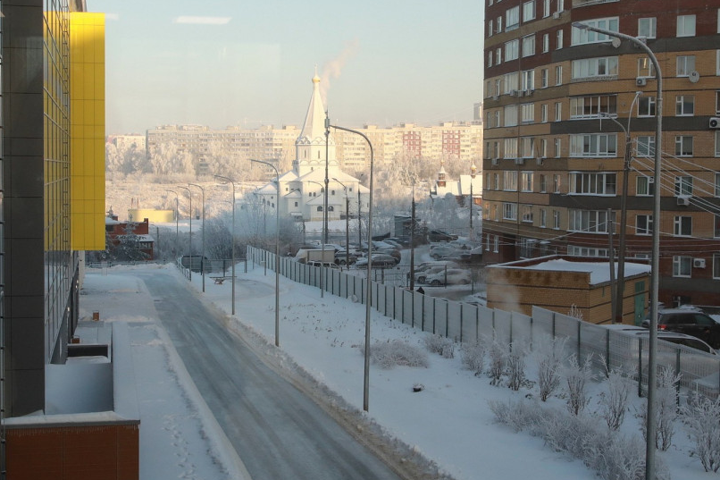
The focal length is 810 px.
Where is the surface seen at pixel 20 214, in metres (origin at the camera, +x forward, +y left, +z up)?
(12.35, 5.29, 0.39)

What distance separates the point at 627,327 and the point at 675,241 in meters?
13.4

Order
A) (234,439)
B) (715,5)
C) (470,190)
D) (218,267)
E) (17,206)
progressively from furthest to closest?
(470,190) > (218,267) > (715,5) > (234,439) > (17,206)

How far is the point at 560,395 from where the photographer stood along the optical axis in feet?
63.0

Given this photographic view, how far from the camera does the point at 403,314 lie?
103ft

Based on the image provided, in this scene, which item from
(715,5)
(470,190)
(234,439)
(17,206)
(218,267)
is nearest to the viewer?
(17,206)

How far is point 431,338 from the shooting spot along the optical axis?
25.7m

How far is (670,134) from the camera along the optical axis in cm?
3538

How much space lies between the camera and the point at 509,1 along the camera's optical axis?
4300 centimetres

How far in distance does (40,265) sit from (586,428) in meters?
9.81

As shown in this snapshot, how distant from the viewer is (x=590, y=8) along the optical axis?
36.4 meters

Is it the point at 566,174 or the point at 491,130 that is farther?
the point at 491,130

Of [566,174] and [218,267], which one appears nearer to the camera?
[566,174]

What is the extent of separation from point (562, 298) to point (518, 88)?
19.6m

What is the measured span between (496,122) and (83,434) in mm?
37136

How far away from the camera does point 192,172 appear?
55.6 meters

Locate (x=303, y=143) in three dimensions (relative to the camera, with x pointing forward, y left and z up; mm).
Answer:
(69837, 4939, 8385)

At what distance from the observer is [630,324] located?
84.8 ft

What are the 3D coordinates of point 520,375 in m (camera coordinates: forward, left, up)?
(20.78, -4.03, -3.42)

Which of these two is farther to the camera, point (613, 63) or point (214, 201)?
point (214, 201)

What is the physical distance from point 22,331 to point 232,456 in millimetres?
4870

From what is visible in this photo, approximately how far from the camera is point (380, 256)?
56276 millimetres

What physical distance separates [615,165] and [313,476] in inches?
1025
